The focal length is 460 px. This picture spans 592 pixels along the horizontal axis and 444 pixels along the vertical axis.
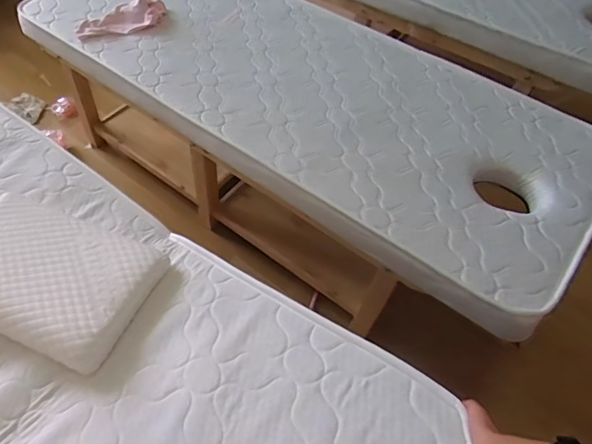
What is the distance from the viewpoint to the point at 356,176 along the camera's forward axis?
48.03 inches

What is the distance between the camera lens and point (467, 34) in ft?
6.164

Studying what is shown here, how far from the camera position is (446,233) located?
116.1 centimetres

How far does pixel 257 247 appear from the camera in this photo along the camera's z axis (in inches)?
67.99

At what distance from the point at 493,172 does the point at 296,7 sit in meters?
0.906

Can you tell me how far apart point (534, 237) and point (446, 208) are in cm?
20.6

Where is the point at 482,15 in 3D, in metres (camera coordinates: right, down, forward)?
(0.694, -0.783, 1.805)

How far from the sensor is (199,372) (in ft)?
2.551

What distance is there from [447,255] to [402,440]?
0.539 m

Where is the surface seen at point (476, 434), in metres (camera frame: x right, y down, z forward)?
(0.223, 0.267, 0.637)

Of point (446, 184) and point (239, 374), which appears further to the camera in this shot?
point (446, 184)

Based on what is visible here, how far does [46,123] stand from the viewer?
6.743 feet

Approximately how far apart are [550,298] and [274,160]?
69.3cm

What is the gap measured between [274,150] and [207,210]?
0.671 meters

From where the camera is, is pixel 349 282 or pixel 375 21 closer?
pixel 349 282

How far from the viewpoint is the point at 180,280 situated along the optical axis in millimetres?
923

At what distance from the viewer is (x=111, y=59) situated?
137.8cm

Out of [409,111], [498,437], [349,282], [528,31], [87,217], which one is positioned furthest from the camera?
[528,31]

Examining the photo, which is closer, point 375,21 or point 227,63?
point 227,63

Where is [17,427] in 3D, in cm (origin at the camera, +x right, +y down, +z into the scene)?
(-46.3, 34.0, 74.2)

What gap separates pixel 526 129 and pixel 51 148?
1329mm

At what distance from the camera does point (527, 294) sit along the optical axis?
108.5 centimetres

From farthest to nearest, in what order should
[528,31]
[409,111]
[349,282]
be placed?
1. [528,31]
2. [349,282]
3. [409,111]
